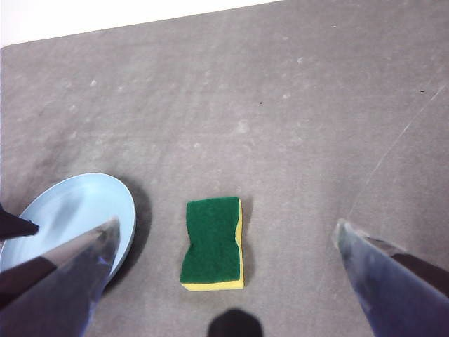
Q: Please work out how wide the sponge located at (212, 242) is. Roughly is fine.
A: 61 mm
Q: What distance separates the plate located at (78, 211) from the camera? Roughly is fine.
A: Roughly 465 mm from the viewpoint.
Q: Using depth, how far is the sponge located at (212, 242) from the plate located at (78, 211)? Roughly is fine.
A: That's roughly 229 mm.
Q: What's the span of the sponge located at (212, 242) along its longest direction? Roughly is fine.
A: It comes to about 103 mm.
